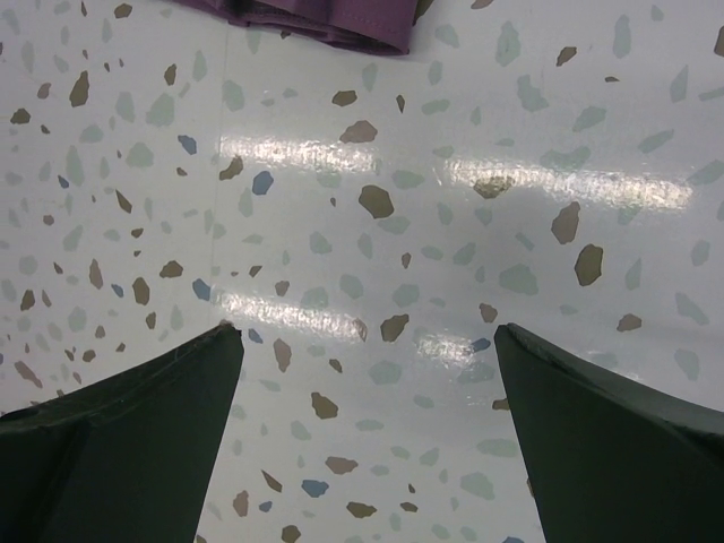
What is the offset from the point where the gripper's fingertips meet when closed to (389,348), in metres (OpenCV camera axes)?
(0.012, 0.022, 0.104)

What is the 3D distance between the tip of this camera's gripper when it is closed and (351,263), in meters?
0.11

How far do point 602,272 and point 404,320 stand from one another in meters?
0.10

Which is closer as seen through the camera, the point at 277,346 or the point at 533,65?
the point at 533,65

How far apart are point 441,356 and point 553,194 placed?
0.10 meters

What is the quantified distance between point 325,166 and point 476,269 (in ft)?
0.33

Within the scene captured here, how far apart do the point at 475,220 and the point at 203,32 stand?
193 millimetres

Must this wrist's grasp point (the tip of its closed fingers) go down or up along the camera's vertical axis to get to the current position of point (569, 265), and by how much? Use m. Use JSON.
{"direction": "up", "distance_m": 0.024}

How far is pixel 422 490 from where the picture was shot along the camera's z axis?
0.26 metres

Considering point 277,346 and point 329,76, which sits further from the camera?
point 277,346

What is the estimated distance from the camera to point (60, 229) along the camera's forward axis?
314mm

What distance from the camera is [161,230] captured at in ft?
0.95

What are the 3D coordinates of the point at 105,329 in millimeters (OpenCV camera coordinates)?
(-190, 37, 315)

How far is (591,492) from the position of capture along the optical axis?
0.283ft

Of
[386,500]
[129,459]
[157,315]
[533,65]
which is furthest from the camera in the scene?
[157,315]

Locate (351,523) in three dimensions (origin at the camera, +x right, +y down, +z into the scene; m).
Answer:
(-0.012, 0.154, 0.278)

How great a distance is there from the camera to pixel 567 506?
9.7 centimetres

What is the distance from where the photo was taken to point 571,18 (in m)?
0.20

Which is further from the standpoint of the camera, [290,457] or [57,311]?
[57,311]

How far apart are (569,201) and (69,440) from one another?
0.703ft

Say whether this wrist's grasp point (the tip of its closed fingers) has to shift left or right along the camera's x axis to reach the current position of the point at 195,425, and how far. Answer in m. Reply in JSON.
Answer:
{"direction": "left", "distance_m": 0.042}

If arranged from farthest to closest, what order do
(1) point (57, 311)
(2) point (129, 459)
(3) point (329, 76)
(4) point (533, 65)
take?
1. (1) point (57, 311)
2. (3) point (329, 76)
3. (4) point (533, 65)
4. (2) point (129, 459)

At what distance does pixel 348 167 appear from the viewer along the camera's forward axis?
0.24m

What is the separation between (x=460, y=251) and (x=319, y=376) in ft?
0.37

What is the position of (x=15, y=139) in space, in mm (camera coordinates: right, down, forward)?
(-255, -99, 315)

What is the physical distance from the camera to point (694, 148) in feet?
0.64

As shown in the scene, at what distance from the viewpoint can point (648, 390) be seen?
8.9 centimetres
